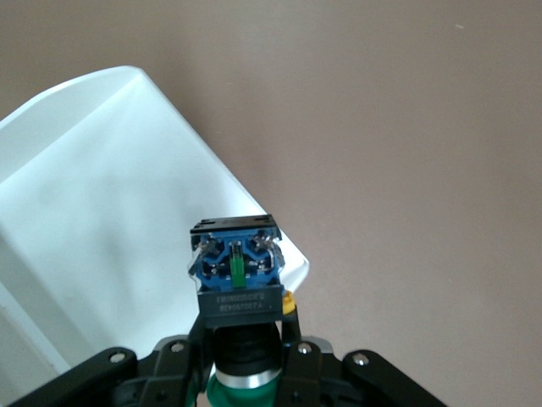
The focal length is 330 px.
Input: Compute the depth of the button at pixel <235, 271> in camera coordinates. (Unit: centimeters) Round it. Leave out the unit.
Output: 12
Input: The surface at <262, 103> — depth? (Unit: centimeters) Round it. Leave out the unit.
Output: 40
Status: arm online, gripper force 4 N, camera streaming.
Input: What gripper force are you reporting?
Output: 4 N
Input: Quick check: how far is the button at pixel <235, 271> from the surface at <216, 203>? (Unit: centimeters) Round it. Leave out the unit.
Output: 20
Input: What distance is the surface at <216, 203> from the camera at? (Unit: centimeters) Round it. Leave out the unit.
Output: 31
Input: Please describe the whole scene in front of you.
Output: A smooth, plain brownish surface fills most of the view, and a white container with sloping sides sits on the left. At the bottom, my black gripper fingers hold a part with a metal ring, a green end and a blue and black block, plus a small yellow piece on its side.
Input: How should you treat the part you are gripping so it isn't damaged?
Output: Grip gently and avoid squeezing the contact block.
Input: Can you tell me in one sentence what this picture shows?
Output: My black gripper is holding a push-button-like part with a blue and black block and a green end, with a white container behind it on a plain brownish surface.
